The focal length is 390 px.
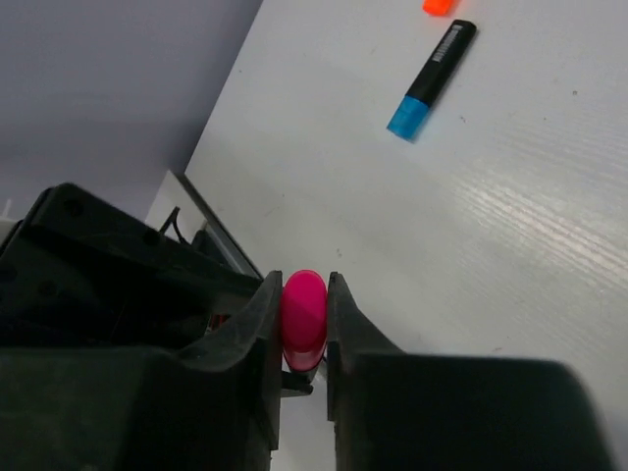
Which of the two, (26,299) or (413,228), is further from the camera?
(413,228)

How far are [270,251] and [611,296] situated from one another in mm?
320

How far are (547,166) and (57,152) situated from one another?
2.122ft

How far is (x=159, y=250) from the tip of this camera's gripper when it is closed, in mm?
67

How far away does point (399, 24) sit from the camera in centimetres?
37.6

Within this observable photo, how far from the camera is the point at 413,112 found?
32.6cm

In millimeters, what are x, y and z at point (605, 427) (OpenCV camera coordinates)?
(154, 106, 207)

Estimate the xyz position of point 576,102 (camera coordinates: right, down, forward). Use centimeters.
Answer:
(16.7, -8.6, 25.1)

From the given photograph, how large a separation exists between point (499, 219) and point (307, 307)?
0.208m

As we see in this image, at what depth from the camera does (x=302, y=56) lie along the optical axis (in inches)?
18.94

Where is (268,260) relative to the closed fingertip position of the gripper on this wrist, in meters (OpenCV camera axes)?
(-0.056, 0.013, 0.294)

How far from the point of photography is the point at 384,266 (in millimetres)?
331

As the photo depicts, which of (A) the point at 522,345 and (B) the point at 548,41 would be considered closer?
(A) the point at 522,345

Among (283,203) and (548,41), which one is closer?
(548,41)

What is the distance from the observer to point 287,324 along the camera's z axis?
0.305 feet

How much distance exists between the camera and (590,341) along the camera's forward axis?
0.721 ft

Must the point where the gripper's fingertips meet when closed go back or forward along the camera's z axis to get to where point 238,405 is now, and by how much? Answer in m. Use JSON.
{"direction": "back", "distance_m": 0.100}

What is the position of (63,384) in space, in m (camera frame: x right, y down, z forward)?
(-0.022, 0.013, 0.032)

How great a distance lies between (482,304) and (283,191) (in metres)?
0.260

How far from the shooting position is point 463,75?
1.033 ft

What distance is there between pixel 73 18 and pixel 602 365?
684mm

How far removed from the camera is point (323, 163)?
41.2 centimetres

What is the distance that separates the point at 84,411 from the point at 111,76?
66.4 cm

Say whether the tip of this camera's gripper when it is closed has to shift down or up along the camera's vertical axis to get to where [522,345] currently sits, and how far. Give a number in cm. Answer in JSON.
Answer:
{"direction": "down", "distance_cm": 5.3}

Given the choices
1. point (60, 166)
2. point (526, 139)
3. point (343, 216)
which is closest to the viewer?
point (526, 139)

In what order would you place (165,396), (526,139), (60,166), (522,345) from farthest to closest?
(60,166), (526,139), (522,345), (165,396)

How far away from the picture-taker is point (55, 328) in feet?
0.485
